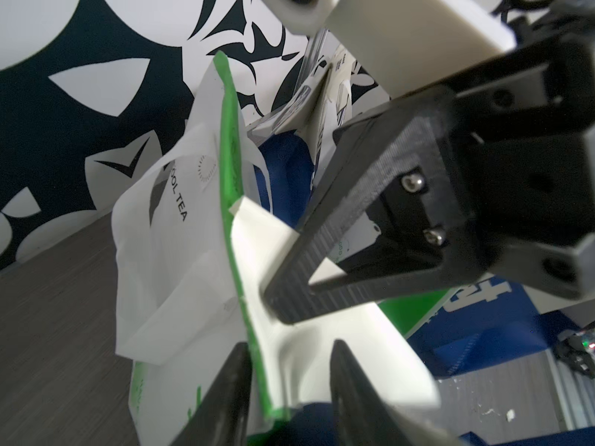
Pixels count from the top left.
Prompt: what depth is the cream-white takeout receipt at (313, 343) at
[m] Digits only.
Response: 0.096

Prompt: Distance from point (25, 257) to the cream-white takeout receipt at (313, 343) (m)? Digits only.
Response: 0.395

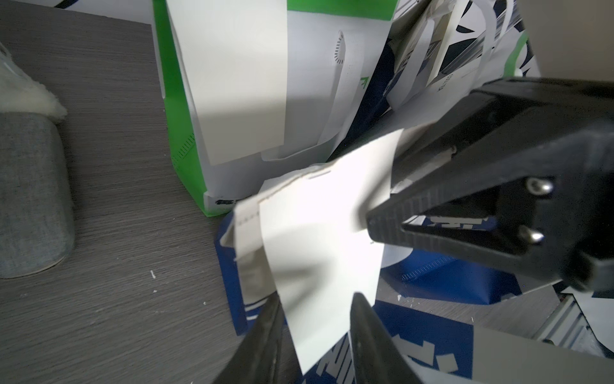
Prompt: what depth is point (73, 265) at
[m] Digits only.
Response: 0.224

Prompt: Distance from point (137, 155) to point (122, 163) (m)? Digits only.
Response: 0.018

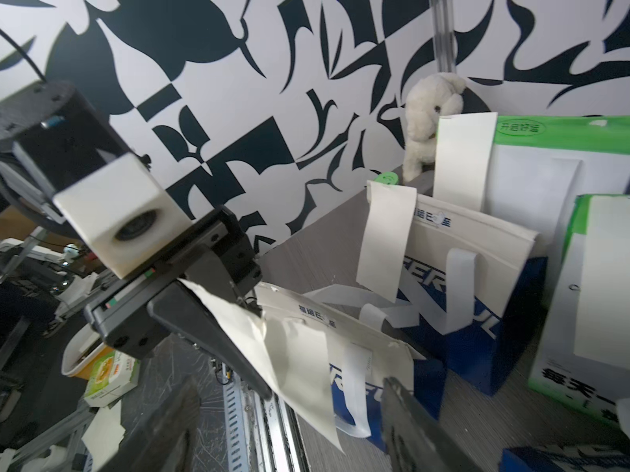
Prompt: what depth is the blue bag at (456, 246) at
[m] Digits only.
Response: 0.296

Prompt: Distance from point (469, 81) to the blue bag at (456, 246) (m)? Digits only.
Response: 0.609

